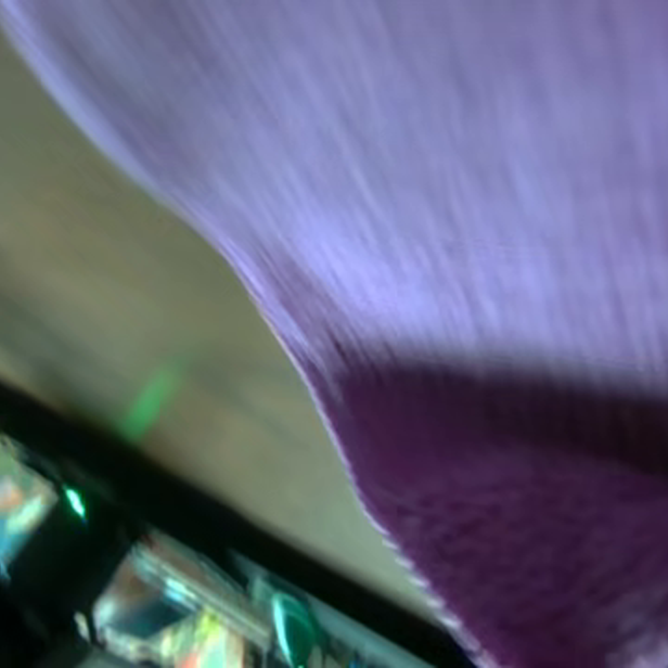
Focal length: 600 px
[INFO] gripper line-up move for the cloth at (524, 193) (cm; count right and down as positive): [2.4, -5.9]
